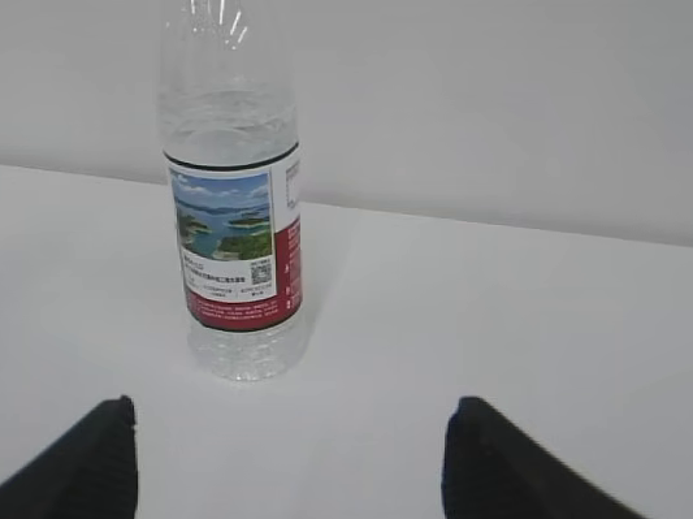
Horizontal centring requires the red-and-white label seen at (239, 224) to move toward the right.
Vertical direction in the photo, the red-and-white label seen at (239, 224) to the bottle seen at (225, 90): up.
For it to be horizontally centred in the picture, the bottle seen at (225, 90) would have to travel to the right.
